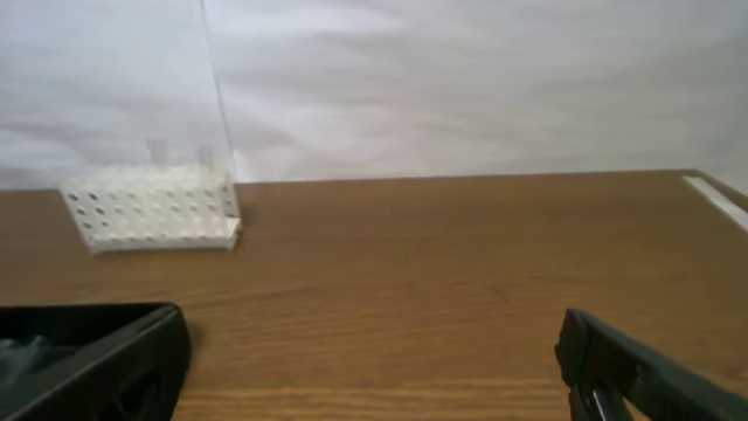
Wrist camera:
Compared with the jaws, the tray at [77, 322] is off to the left.
Measured sideways from the fingers, the position of the rack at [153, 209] is eleven inches to the left.
Along where the gripper points, the separation between its tips and the tray is six inches.
